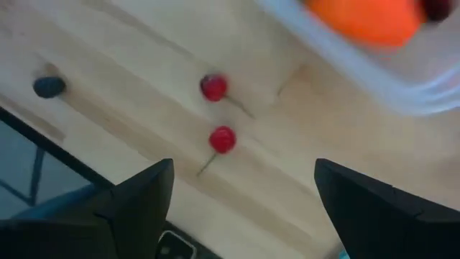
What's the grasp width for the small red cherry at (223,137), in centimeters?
2.3 cm

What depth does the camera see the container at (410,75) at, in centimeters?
16.3 cm

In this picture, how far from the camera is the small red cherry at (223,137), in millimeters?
206 mm

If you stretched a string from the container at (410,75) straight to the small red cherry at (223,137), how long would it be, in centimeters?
14.6 cm

